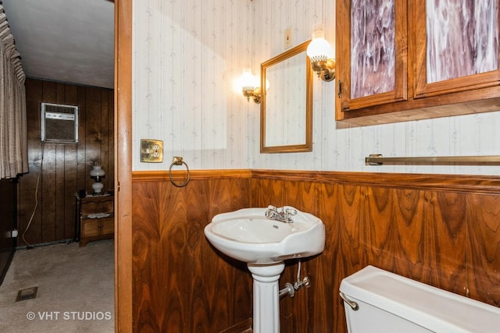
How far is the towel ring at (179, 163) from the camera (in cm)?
150.6
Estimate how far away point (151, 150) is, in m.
1.410
